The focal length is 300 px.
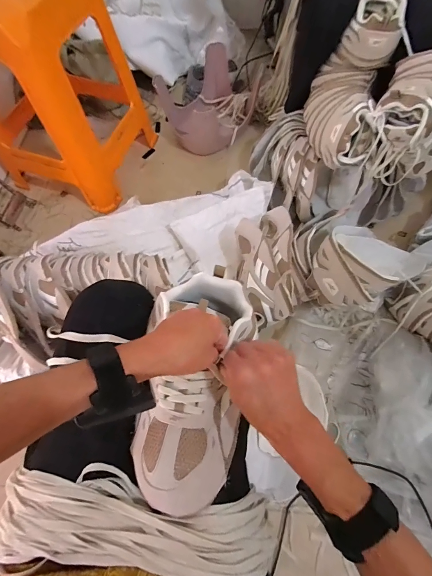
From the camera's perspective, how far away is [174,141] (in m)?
1.028

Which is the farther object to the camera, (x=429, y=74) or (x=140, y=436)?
(x=429, y=74)

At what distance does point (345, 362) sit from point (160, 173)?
805mm

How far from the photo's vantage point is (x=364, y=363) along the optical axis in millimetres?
701

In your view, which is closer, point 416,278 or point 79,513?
point 79,513

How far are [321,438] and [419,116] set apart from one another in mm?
657

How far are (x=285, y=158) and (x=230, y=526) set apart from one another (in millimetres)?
822

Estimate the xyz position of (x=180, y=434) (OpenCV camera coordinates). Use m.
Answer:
(-0.038, 0.154, 0.313)

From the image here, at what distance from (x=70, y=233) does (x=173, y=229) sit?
9.89 inches

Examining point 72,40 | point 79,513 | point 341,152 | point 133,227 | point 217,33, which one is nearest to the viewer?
point 79,513

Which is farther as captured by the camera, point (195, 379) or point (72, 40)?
point (72, 40)

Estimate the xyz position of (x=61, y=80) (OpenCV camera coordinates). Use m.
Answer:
(-0.343, -0.460, 0.658)

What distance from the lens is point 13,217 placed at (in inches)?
33.88

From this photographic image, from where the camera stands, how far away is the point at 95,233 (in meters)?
0.752

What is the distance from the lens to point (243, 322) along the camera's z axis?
0.354 meters

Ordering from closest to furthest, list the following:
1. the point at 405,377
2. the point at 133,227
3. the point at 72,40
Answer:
1. the point at 405,377
2. the point at 133,227
3. the point at 72,40

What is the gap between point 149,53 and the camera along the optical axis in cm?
103.2

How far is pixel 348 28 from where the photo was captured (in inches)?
26.39

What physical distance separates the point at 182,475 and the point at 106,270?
40.3 centimetres

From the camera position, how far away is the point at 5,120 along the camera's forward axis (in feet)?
2.840

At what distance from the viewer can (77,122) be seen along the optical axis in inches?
28.77

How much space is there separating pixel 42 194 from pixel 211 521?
3.305 ft

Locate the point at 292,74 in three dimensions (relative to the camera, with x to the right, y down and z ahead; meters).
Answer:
(0.232, -0.649, 0.903)
